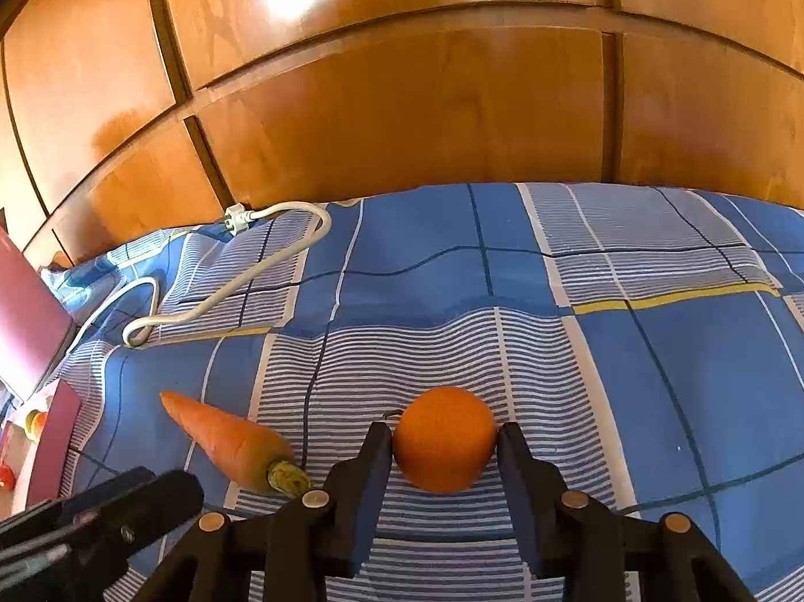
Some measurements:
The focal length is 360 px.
- Which way would a fan aimed from the small orange seen at column 446, row 432 at the carrot seen at column 244, row 448 push the air, left or right as seen by the camera? Format: JSON
- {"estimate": "left"}
- If you stood behind the camera looking the way it points, which hand would be on the side of the carrot seen at column 244, row 448: right or left? Format: JSON
- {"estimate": "left"}
